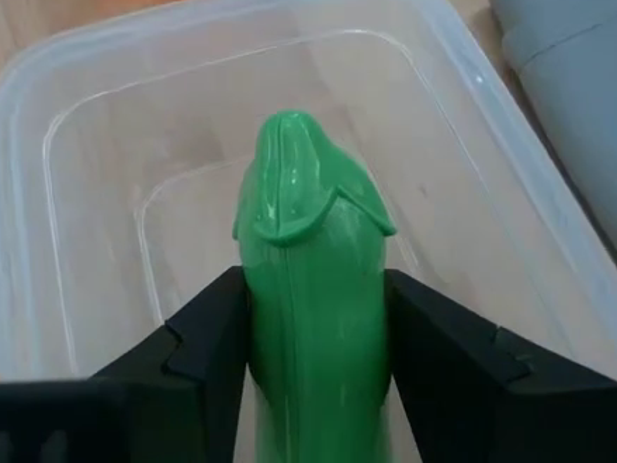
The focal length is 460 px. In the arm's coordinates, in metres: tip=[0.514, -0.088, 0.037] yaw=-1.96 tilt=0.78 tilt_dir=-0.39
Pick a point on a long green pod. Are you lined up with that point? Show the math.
Long green pod: at (311, 238)
Where the gripper would land if lowered straight down: (322, 292)
Offset right in the image ≈ -0.004 m
Offset up in the image ≈ 0.004 m
Image right, in the arm's axes = (cos(yaw), sin(yaw)) = (cos(-1.96), sin(-1.96)) = (-0.379, -0.925)
Image up, in the arm's axes = (-sin(yaw), cos(yaw)) = (0.925, -0.379)
Move = offset right × image right + offset up × image up = -0.004 × (-0.379, -0.925) + 0.004 × (0.925, -0.379) = (0.005, 0.002) m
Target = tip + move = (0.514, -0.088) + (0.005, 0.002) = (0.519, -0.086) m
Length of the move = √(0.005² + 0.002²) = 0.005 m
Lined up (within 0.02 m)? 0.005 < 0.02, so yes
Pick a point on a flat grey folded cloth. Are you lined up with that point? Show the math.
Flat grey folded cloth: at (614, 124)
Where the gripper would land if lowered straight down: (322, 292)
Offset right in the image ≈ 0.097 m
Offset up in the image ≈ 0.058 m
Image right, in the arm's axes = (cos(yaw), sin(yaw)) = (cos(-1.96), sin(-1.96)) = (-0.379, -0.925)
Image up, in the arm's axes = (-sin(yaw), cos(yaw)) = (0.925, -0.379)
Move = offset right × image right + offset up × image up = 0.097 × (-0.379, -0.925) + 0.058 × (0.925, -0.379) = (0.017, -0.112) m
Target = tip + move = (0.514, -0.088) + (0.017, -0.112) = (0.531, -0.200) m
Length of the move = √(0.017² + (-0.112)²) = 0.113 m
Lined up (within 0.02 m)? 0.113 ≥ 0.02, so no
